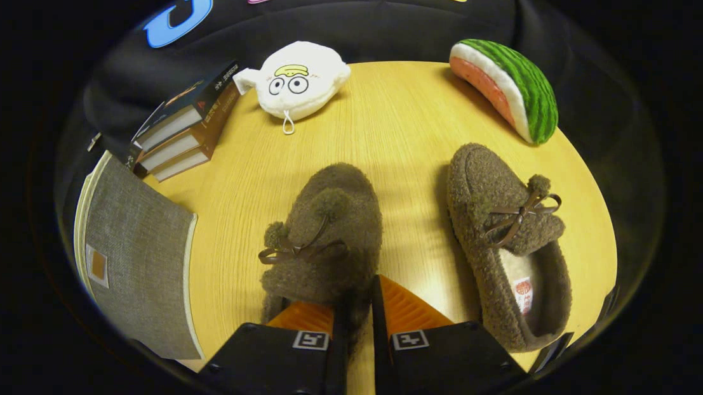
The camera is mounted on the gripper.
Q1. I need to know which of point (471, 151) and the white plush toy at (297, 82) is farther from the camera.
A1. The white plush toy at (297, 82) is further away.

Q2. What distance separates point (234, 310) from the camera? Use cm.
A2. Estimated at 16.5 cm.

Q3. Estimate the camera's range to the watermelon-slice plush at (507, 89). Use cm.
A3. Maybe 20.4 cm.

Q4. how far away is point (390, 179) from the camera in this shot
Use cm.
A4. Roughly 23.0 cm from the viewpoint.

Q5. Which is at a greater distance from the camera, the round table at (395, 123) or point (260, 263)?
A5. I think the round table at (395, 123).

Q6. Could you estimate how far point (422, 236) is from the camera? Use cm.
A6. Approximately 18.9 cm.

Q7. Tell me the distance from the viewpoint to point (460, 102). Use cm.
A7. Maybe 30.3 cm.

